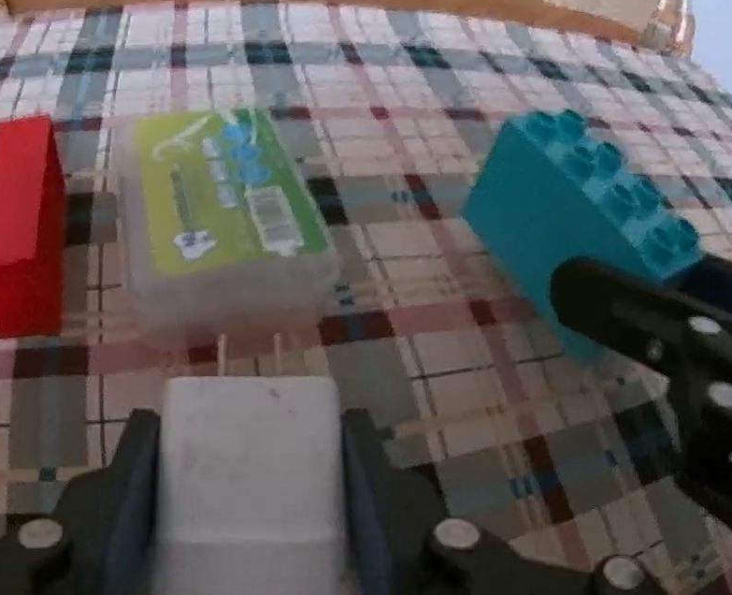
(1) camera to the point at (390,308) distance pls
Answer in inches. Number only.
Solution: 6.6
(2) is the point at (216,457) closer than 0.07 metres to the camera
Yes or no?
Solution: No
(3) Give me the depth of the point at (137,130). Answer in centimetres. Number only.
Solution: 15.8
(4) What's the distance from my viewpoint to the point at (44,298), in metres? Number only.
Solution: 0.126
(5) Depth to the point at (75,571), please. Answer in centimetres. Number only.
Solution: 6.6
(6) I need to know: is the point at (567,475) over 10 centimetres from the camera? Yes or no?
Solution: Yes
